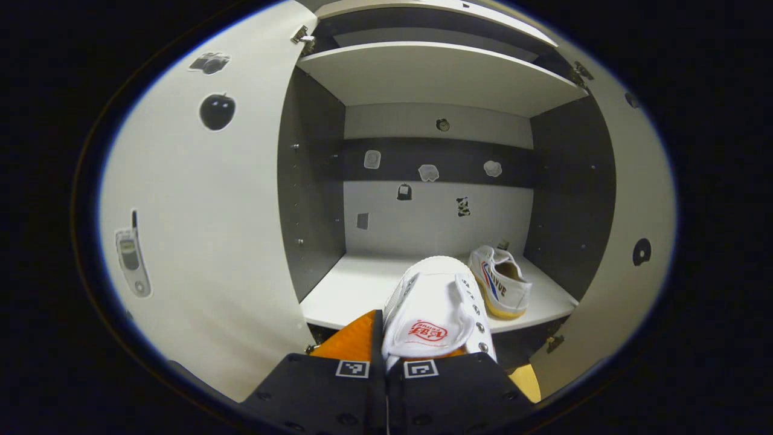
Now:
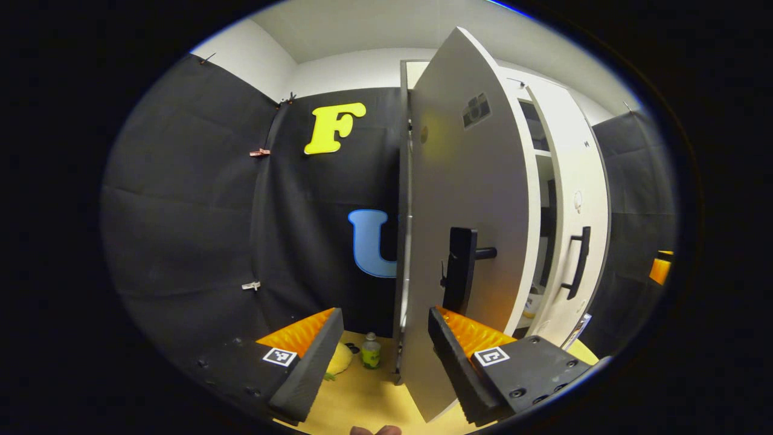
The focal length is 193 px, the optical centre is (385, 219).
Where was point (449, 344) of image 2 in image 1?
on the gripper
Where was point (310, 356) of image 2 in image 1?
on the gripper
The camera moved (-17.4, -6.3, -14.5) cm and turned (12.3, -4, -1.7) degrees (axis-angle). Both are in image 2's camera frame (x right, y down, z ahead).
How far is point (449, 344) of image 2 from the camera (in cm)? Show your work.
Same point in image 1: it moves with the camera, so can't triangulate
Estimated depth ≈ 8.3 cm
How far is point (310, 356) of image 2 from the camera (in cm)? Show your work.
Same point in image 1: it moves with the camera, so can't triangulate
Estimated depth ≈ 6.8 cm
